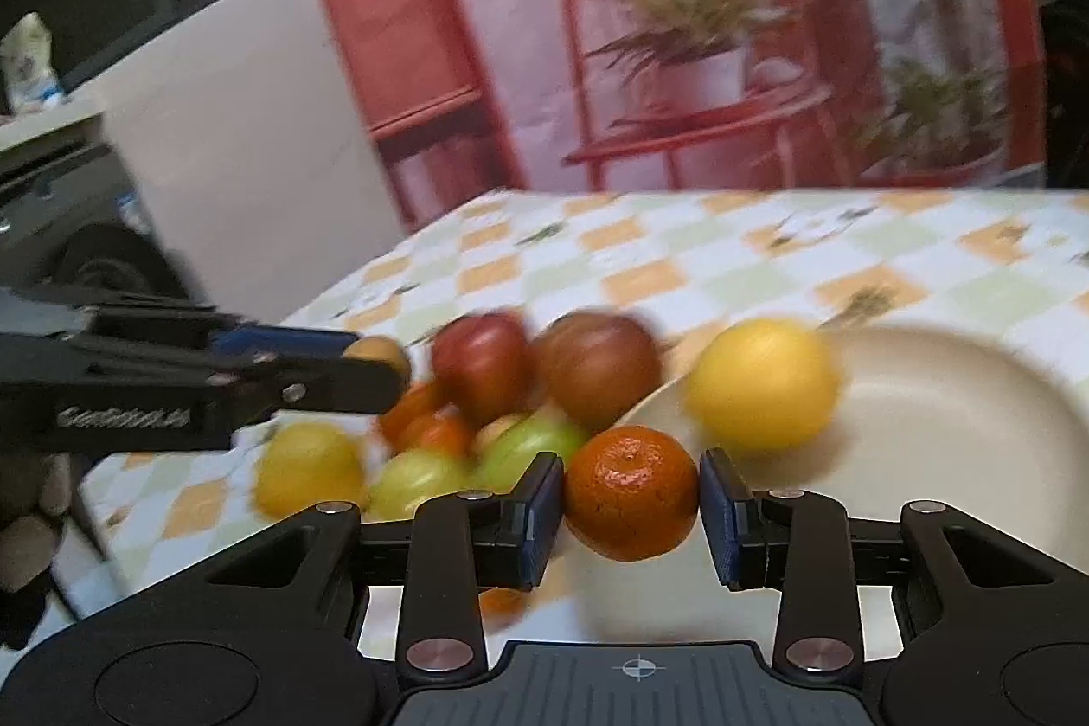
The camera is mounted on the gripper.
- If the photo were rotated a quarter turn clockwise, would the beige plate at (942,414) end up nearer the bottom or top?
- Bottom
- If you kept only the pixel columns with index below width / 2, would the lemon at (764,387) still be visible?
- No
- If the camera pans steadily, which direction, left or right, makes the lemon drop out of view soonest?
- Left
